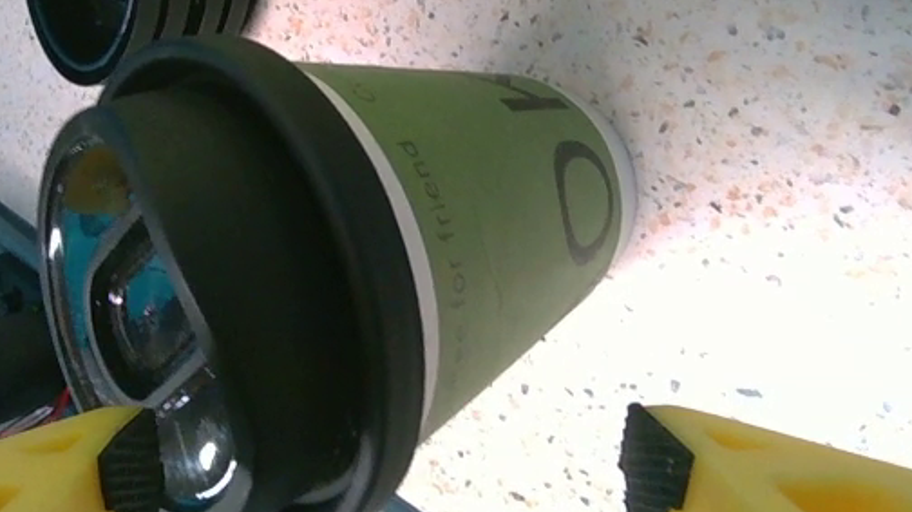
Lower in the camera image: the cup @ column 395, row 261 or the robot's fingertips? In the camera image, the robot's fingertips appear lower than the cup @ column 395, row 261.
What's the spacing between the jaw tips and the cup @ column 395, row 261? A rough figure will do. Something like 1 inch.
